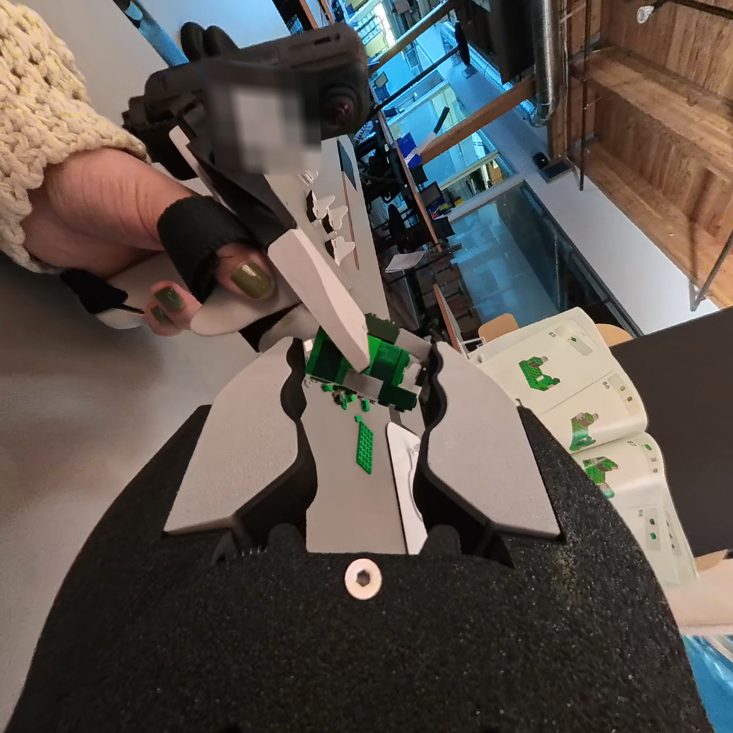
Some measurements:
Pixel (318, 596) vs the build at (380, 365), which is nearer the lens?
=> Looking at pixel (318, 596) and the build at (380, 365), what sits nearer the lens is pixel (318, 596).
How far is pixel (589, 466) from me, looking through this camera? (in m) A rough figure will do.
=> The estimated depth of pixel (589, 466) from the camera is 0.39 m.
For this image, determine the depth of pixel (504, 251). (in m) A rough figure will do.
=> The z-distance from the camera to pixel (504, 251) is 4.95 m.
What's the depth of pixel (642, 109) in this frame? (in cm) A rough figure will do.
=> In camera coordinates, pixel (642, 109) has a depth of 308 cm.
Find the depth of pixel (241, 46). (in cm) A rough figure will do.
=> The distance between the lens and pixel (241, 46) is 61 cm.
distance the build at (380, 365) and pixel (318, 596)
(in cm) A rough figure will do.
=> The direct distance between the build at (380, 365) and pixel (318, 596) works out to 9 cm.
